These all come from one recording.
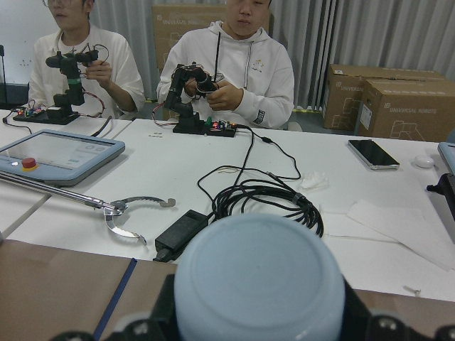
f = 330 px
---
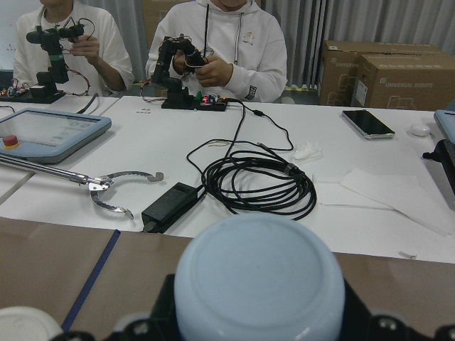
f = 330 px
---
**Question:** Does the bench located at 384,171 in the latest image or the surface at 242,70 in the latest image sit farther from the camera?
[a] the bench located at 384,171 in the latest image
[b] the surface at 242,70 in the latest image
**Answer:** [b]

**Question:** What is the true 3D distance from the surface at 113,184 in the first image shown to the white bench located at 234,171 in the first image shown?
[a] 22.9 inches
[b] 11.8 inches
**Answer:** [b]

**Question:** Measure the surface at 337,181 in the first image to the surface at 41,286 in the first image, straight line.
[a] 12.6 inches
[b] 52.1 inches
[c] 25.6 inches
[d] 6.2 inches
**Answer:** [c]

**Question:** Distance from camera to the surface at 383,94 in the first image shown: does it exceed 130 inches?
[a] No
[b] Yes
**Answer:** [a]

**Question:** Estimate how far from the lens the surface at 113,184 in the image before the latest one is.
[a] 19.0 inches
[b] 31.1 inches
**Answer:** [b]

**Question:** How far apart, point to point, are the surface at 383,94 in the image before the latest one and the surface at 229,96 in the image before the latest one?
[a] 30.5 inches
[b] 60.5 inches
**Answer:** [b]

